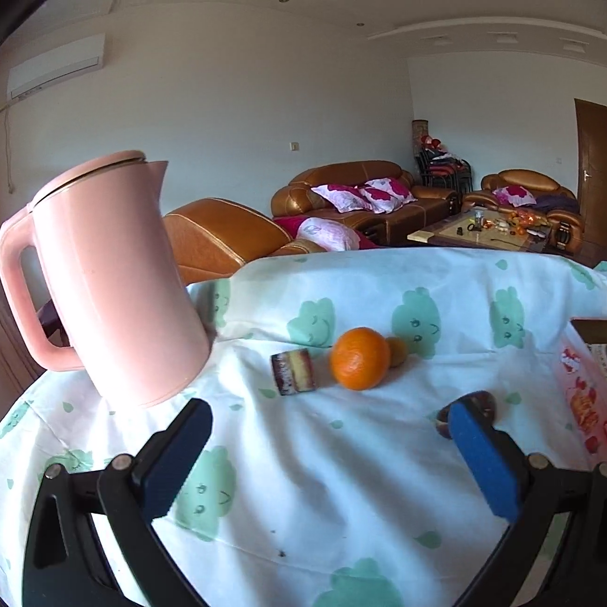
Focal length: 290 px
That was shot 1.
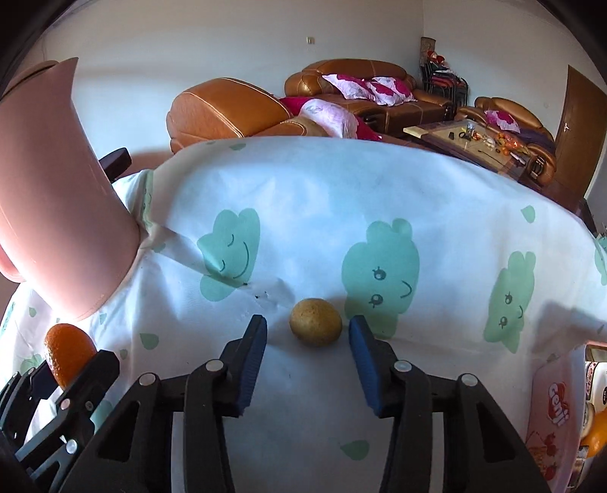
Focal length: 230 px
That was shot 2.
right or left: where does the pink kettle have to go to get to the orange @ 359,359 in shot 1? right
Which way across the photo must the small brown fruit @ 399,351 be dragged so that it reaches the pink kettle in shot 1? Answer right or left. left
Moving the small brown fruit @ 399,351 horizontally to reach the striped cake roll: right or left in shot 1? left
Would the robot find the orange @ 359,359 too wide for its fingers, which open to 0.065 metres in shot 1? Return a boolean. false
